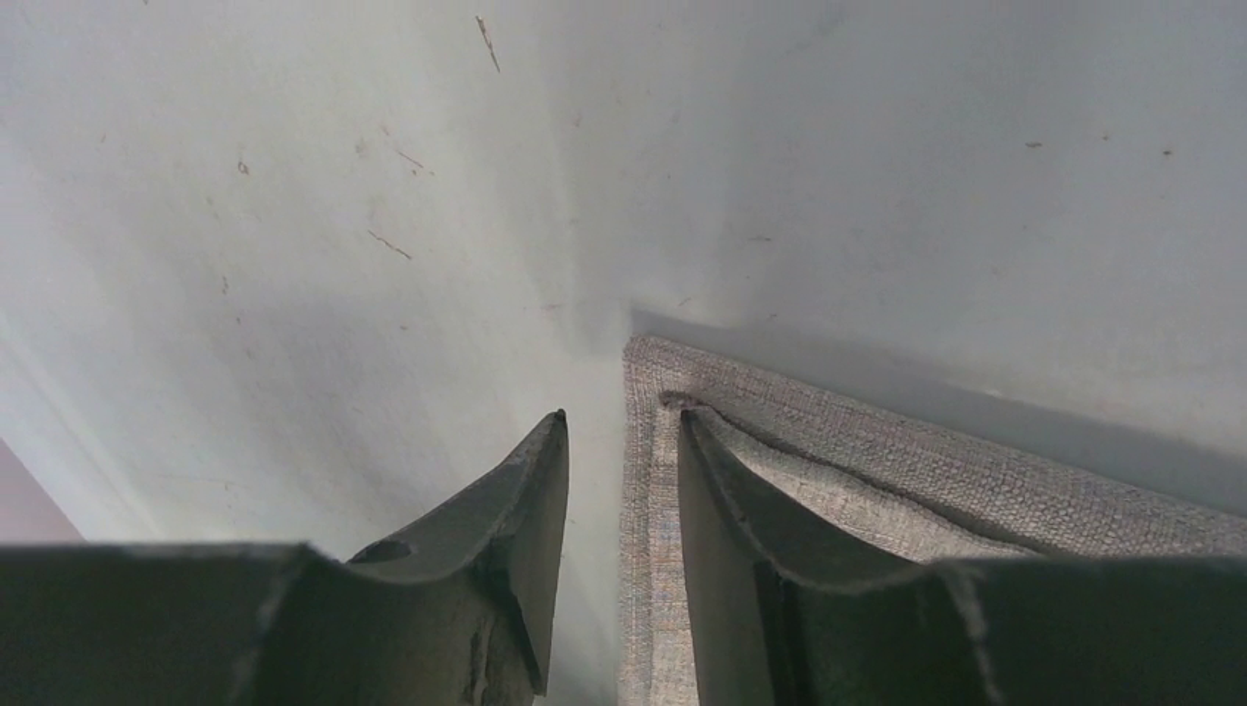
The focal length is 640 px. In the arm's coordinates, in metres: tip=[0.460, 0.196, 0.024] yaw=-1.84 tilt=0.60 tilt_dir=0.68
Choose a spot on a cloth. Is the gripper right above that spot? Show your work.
Cloth: pixel (941, 496)
Where the gripper would land: (638, 406)
Gap right in the image: about 0.069 m
Gap up in the image: about -0.001 m
Image right, in the arm's axes = (cos(yaw), sin(yaw)) = (cos(-1.84), sin(-1.84)) = (-0.266, -0.964)
Image up, in the arm's axes = (-sin(yaw), cos(yaw)) = (0.964, -0.266)
Move = gap right * image right + gap up * image up = 0.069 * (-0.266, -0.964) + (-0.001) * (0.964, -0.266) = (-0.019, -0.066) m
Goal = tip + move = (0.460, 0.196) + (-0.019, -0.066) = (0.441, 0.130) m
Distance to move = sqrt((-0.019)^2 + (-0.066)^2) = 0.069 m
Lined up (within 0.02 m)? 0.069 >= 0.02, so no
